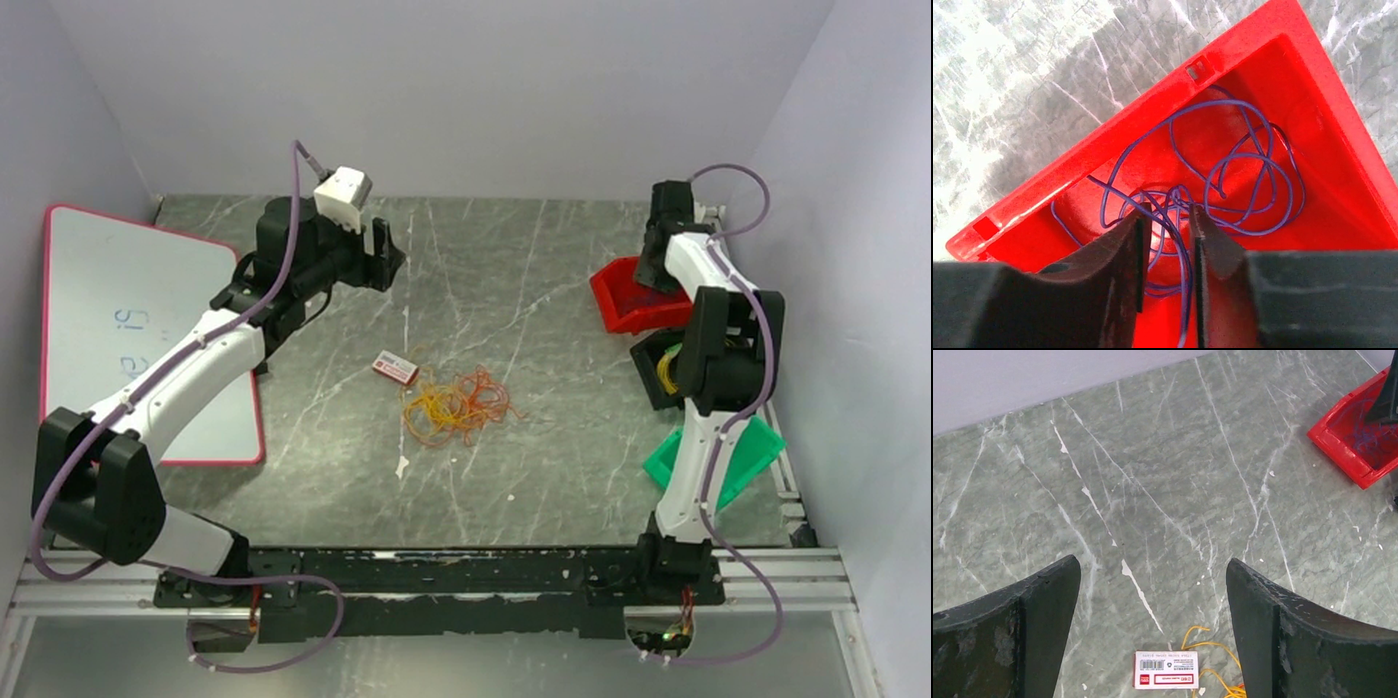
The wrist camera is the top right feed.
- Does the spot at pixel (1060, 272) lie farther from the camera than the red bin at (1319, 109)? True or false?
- false
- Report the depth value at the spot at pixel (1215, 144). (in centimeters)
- 18 centimeters
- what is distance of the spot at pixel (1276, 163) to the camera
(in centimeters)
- 18 centimeters
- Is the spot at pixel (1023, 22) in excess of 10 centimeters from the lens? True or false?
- true
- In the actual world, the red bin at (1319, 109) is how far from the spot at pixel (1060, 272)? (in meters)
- 0.10 meters
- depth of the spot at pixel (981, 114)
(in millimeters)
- 178 millimeters
